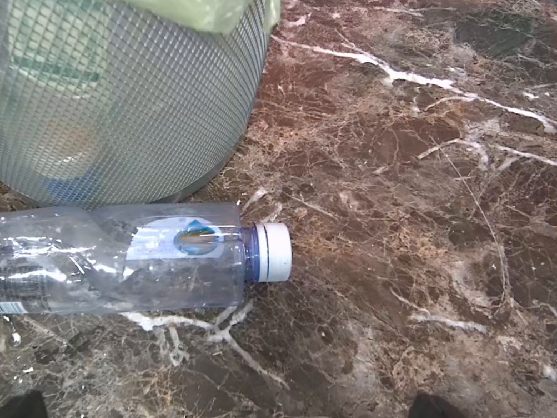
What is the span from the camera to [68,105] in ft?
0.48

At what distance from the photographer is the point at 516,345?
25.8cm

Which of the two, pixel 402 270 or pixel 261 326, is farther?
pixel 402 270

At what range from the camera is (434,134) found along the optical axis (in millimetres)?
321

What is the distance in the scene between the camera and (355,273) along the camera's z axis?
25.8 cm

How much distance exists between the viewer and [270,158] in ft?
0.93

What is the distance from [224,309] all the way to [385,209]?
0.439 ft

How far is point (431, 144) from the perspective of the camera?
317 mm

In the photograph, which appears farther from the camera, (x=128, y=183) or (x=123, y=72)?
(x=128, y=183)

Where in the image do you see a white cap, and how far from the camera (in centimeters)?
[272, 252], 20.6 centimeters

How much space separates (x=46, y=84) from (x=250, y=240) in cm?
12.0

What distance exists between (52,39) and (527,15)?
0.45 meters

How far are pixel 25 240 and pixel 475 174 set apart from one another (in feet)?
1.02

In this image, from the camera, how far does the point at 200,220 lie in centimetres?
19.5

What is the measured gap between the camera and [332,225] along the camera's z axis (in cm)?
27.0

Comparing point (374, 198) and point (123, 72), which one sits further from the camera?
point (374, 198)

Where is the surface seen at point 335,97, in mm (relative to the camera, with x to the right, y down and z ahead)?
(45, -87, 321)

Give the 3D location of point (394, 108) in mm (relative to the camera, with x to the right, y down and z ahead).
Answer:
(93, -78, 326)
